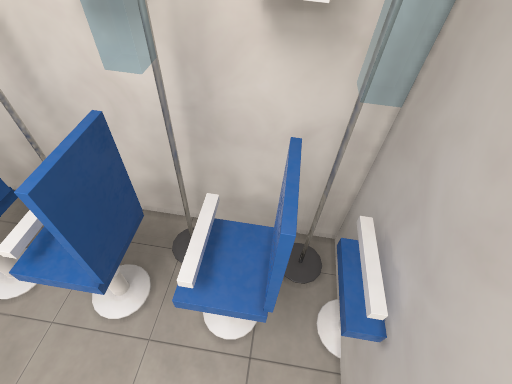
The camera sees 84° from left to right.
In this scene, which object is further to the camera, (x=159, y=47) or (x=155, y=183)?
(x=155, y=183)

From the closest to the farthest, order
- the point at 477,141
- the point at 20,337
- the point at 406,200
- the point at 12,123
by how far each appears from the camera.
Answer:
the point at 477,141 < the point at 406,200 < the point at 20,337 < the point at 12,123

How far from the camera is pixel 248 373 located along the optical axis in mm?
1580

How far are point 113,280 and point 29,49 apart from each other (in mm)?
1259

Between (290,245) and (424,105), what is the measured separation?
32.06 inches

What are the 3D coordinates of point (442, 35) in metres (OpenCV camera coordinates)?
(0.686, -0.576, 1.041)

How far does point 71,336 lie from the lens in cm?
165.1

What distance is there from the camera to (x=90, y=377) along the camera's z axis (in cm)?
152.7

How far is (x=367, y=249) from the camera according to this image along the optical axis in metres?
1.19

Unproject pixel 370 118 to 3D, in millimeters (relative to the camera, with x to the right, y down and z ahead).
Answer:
(559, -359, 1381)

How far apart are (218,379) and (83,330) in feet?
2.79

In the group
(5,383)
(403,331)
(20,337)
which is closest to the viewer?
(403,331)

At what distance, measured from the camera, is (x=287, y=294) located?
6.182 feet

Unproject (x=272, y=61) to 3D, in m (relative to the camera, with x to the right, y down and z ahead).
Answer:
(0.073, -0.574, 1.244)

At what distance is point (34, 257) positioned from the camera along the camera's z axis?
1.26 meters

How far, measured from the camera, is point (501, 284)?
2.075ft

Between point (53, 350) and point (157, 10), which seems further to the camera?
point (53, 350)

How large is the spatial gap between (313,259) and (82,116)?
1744mm

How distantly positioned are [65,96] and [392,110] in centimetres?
170.6

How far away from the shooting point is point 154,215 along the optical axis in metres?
2.24

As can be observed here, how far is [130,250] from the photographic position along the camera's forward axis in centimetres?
203.0

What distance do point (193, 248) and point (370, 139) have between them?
103.8 cm

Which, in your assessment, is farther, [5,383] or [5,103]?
[5,383]
